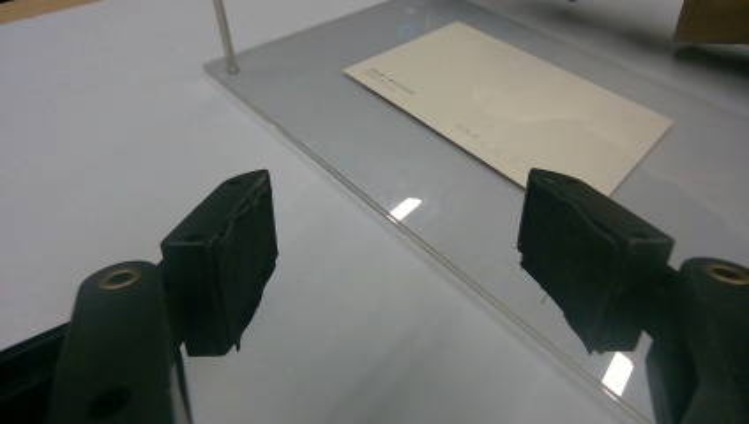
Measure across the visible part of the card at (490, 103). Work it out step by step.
Real span ≈ 18.7 cm
Endpoints: (382, 53), (632, 169)
Apparent span = √((632 - 382)² + (169 - 53)²) = 276 px
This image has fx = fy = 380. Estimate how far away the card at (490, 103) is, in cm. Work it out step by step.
Distance from the camera = focal length · real span / apparent span = 380 · 18.7 / 276 = 25.7 cm
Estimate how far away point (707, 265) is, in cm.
7.3
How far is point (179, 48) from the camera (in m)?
0.28
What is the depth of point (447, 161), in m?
0.22
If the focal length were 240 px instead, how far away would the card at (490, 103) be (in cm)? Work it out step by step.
Distance from the camera = focal length · real span / apparent span = 240 · 18.7 / 276 = 16.3 cm
